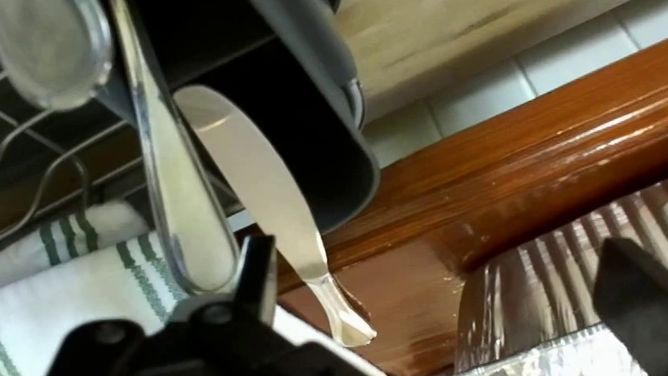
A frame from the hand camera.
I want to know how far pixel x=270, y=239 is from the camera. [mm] 150 mm
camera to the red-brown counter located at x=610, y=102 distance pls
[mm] 267 mm
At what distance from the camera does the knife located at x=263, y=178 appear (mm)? 213 mm
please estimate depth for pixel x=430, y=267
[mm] 319 mm
